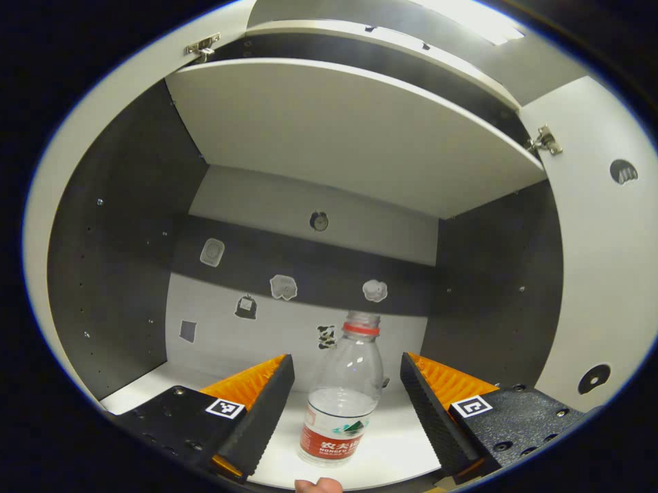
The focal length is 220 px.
**Could you estimate how far pixel (335, 270) is from the camera? (Unit: centimetres) Roughly is fine. Say it as you would aloud.**
thirty-seven centimetres

**How far into the scene is pixel (460, 343), counting from the camera? (Unit: centimetres) Roughly is fine. Say it as you would aloud.**
twenty-eight centimetres

**How much farther off is pixel (449, 306) than pixel (408, 144)? (Unit: centimetres) Roughly is fine. Say it as you would aloud.**
eleven centimetres

**Could you estimate how far pixel (246, 230) is from the camera? (Unit: centimetres) Roughly is fine. Say it as you would aloud.**
thirty-five centimetres

**How much distance separates the camera from pixel (339, 98)? (Unit: centimetres) Roughly is fine. Say it as you would aloud.**
eighteen centimetres

